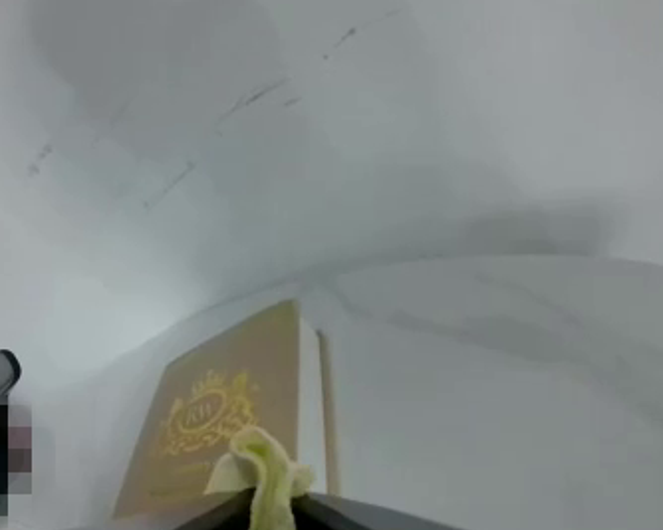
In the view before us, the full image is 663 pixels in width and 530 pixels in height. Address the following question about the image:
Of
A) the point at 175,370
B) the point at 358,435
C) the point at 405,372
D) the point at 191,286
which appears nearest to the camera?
the point at 358,435

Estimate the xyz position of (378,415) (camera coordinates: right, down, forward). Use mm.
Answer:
(30, 86, 162)

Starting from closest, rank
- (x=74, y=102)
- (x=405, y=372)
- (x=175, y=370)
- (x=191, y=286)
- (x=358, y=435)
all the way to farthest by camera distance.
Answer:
(x=358, y=435), (x=405, y=372), (x=175, y=370), (x=74, y=102), (x=191, y=286)

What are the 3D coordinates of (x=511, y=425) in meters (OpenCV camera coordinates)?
(0.092, 0.073, 0.127)

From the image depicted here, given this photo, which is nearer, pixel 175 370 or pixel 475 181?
pixel 175 370

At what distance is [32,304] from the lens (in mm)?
399

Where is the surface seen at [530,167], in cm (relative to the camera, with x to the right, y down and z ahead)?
(23.5, -12.2, 33.9)

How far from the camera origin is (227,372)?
186 millimetres

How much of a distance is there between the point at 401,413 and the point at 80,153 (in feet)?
1.435

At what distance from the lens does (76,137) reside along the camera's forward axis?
0.941ft

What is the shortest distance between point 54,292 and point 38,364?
296 millimetres

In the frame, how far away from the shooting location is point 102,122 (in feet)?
0.935

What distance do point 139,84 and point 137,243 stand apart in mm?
201

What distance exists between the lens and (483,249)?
0.391m

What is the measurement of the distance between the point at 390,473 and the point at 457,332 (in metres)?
0.096

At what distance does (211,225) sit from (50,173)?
0.776 ft

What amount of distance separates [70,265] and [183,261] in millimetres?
201

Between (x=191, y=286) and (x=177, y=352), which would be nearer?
(x=177, y=352)

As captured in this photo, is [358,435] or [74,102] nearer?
[358,435]

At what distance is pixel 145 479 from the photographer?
14.0 cm

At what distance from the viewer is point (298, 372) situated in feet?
0.511

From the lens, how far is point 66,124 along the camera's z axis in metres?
0.277

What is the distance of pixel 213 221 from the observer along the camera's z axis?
0.360 metres
